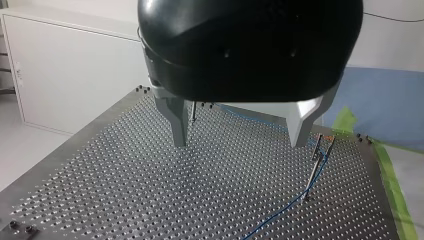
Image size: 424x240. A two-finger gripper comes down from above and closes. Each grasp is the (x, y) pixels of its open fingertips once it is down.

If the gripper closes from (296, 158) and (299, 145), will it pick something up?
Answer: No

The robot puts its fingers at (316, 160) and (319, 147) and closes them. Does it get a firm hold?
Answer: Yes

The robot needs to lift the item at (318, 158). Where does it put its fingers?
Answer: [[304, 151], [330, 156]]

